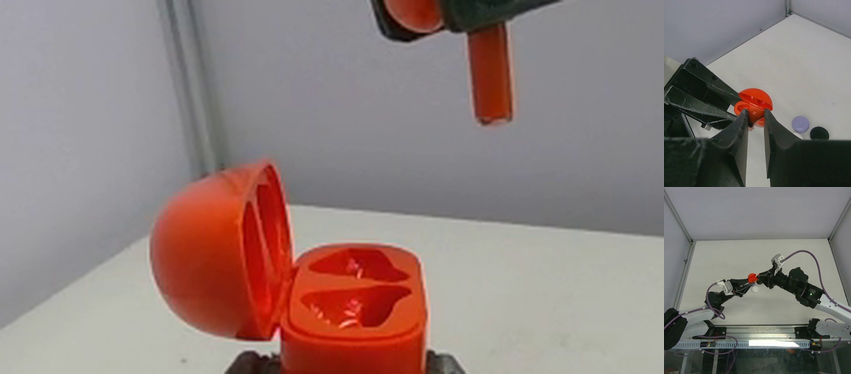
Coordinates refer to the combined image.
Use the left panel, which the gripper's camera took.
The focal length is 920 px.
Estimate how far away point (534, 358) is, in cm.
61.4
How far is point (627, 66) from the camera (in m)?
0.75
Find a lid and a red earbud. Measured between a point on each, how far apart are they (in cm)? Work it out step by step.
Lid: pixel (221, 252), depth ≈ 12.2 cm
Red earbud: pixel (490, 70), depth ≈ 14.1 cm
Difference across the image ≈ 4.8 cm
Depth difference = 14.1 − 12.2 = 1.9 cm
Total distance = √(difference across the image² + depth difference²) = √(4.8² + 1.9²) = 5.2 cm
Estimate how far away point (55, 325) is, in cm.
74.5
